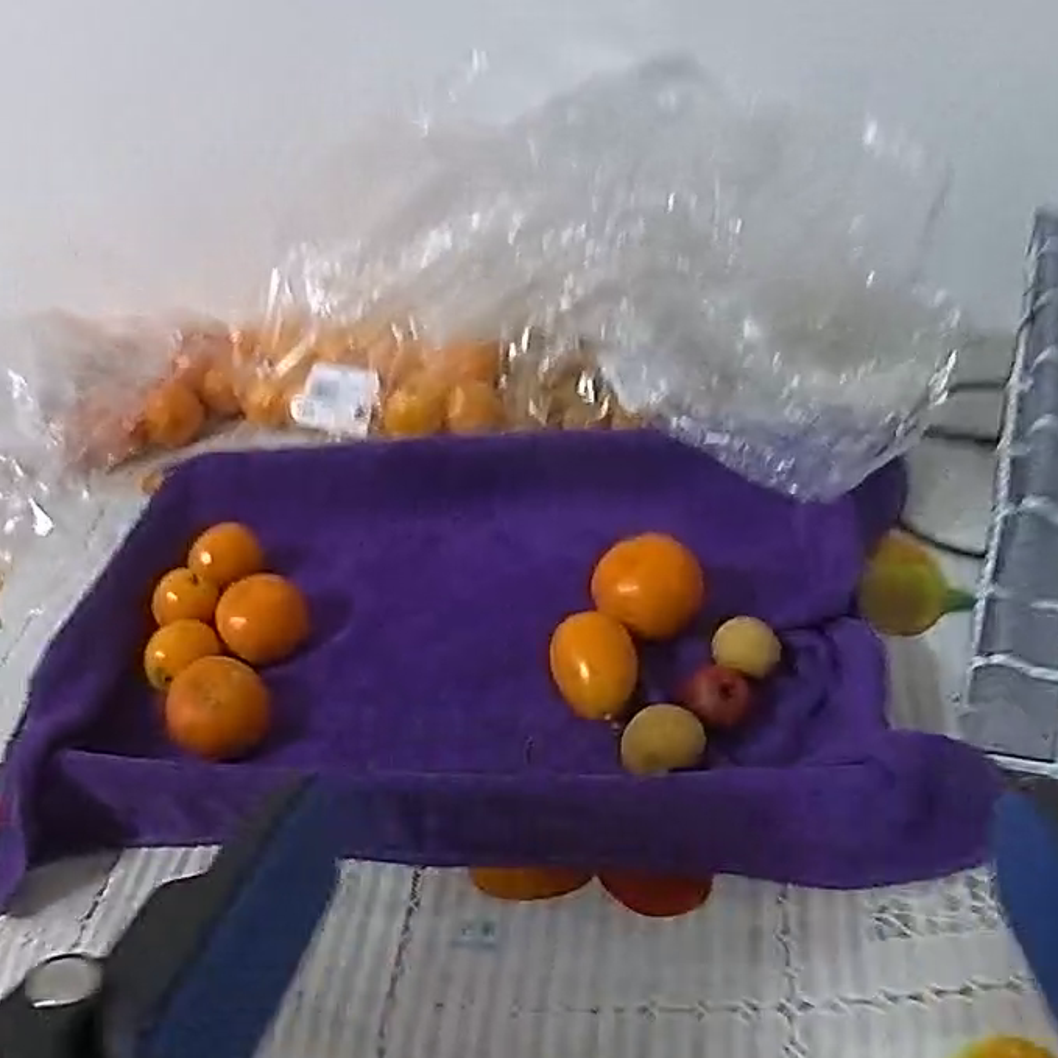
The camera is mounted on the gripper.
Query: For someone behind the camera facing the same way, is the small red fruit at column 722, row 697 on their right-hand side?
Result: yes
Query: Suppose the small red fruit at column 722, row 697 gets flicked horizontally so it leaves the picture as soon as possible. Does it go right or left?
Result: right
